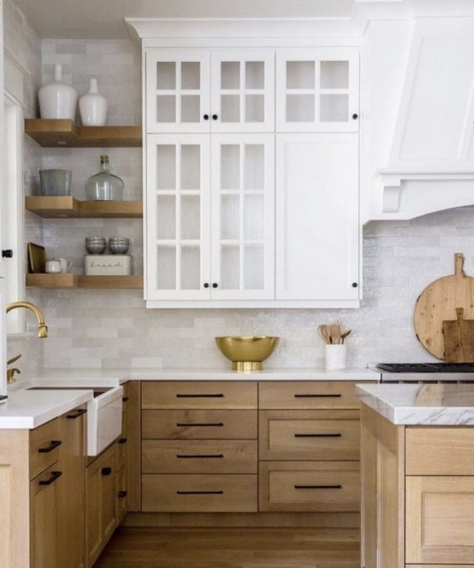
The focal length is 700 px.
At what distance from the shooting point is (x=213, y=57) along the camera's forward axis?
400 cm

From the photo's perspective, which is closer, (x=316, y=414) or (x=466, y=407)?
(x=466, y=407)

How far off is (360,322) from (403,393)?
75.5 inches

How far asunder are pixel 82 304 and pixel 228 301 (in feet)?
3.12

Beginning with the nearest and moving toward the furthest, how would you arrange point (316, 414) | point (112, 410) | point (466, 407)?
point (466, 407) → point (112, 410) → point (316, 414)

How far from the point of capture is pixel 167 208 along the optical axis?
405 centimetres

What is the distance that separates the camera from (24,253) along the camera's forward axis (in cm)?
388

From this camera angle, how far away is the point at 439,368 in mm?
3863

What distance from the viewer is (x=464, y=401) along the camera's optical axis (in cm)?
214

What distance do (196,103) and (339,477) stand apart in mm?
2235

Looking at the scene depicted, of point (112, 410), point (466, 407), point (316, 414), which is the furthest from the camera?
point (316, 414)

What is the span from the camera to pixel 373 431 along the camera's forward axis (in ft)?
7.96

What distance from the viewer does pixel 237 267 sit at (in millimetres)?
4035

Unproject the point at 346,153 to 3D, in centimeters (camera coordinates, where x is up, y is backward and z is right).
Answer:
(75, -399, 63)

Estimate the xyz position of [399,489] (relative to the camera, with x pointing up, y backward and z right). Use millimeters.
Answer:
(-586, -1998, 464)

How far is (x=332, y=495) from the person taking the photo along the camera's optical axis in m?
3.76

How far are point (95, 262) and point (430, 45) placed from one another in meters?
2.21

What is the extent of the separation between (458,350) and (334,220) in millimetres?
1090

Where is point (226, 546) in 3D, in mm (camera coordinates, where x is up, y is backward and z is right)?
(-1334, -3553, -53)

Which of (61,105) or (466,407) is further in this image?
(61,105)

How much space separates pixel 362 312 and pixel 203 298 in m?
1.00

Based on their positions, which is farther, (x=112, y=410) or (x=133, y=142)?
(x=133, y=142)

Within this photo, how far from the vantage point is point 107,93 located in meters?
4.31
